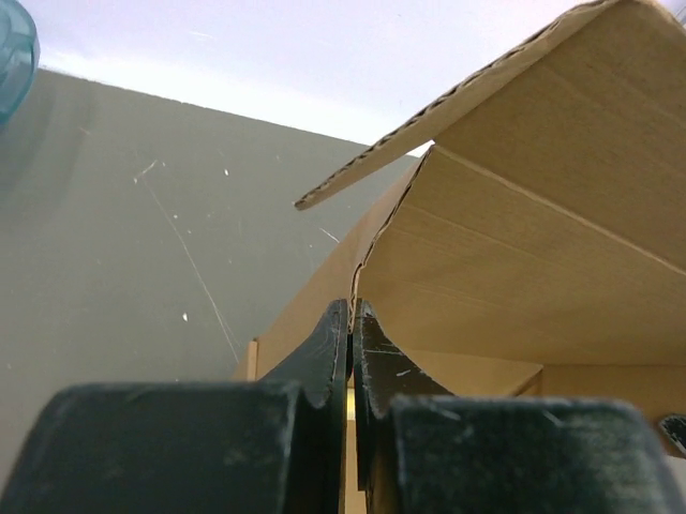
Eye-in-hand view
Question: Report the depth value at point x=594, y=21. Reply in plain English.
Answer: It's about 93 mm away.

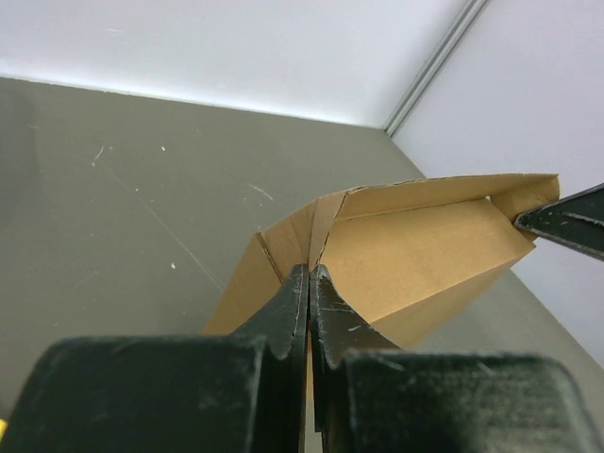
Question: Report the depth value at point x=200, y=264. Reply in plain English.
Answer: It's about 372 mm away.

